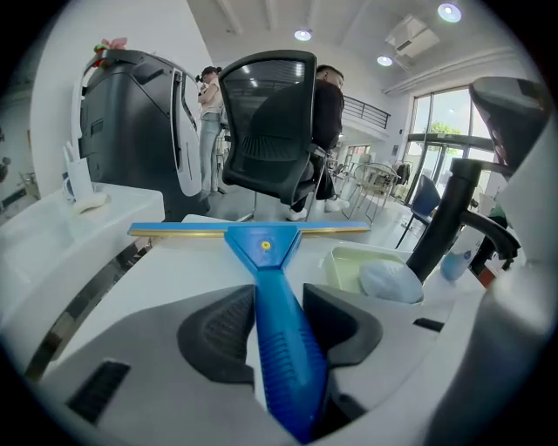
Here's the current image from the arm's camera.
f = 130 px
From the camera's viewpoint, is pixel (317, 191) closer in than pixel (277, 171)? Write 1 for yes and 0 for no. 0
Find an office chair. Give the pixel, then the depth in cm. (270, 131), 53.3 centimeters
